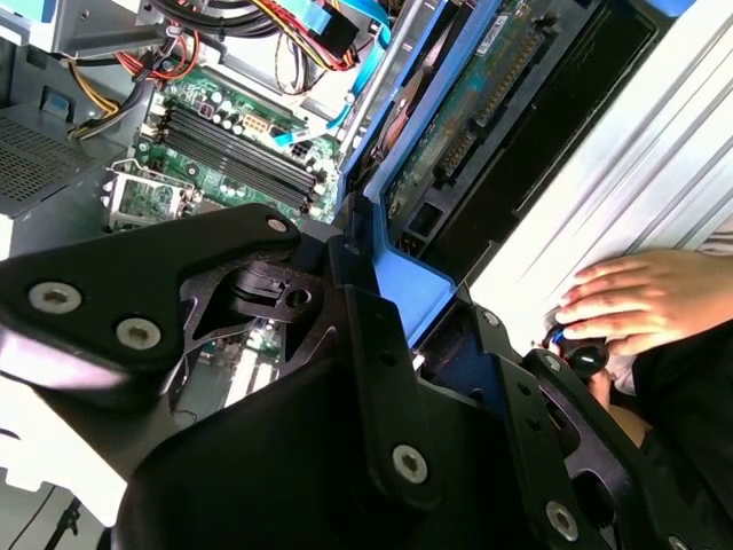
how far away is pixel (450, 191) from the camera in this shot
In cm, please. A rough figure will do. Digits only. 13
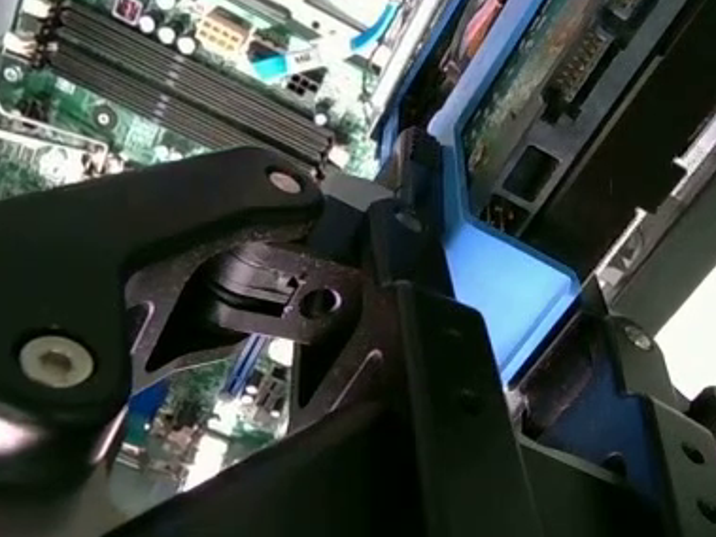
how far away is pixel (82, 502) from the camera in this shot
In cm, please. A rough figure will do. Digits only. 7
